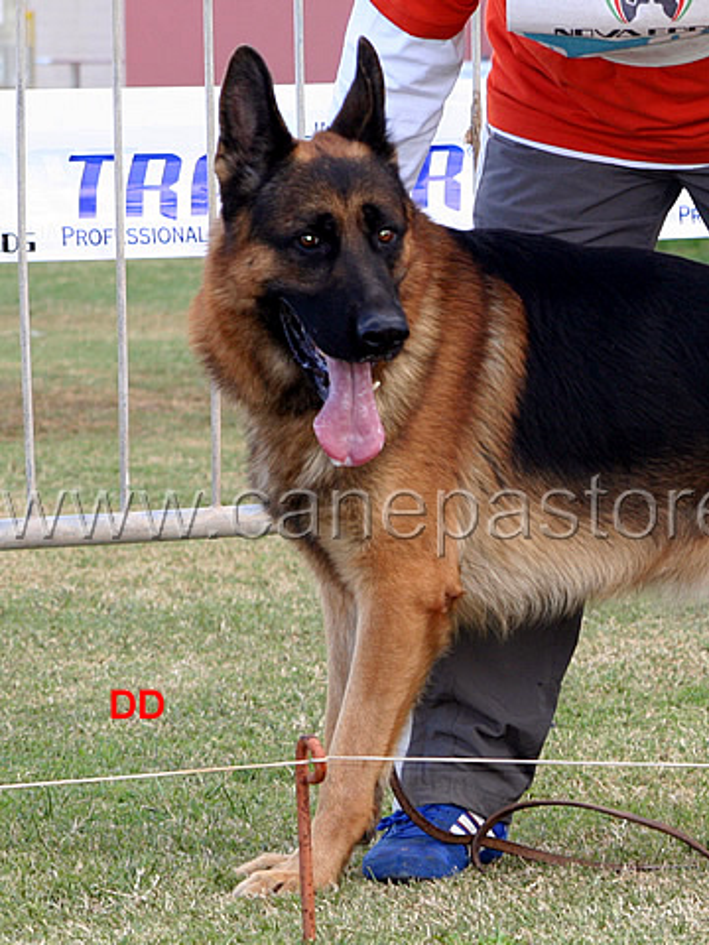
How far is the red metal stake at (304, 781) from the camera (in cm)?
494.9
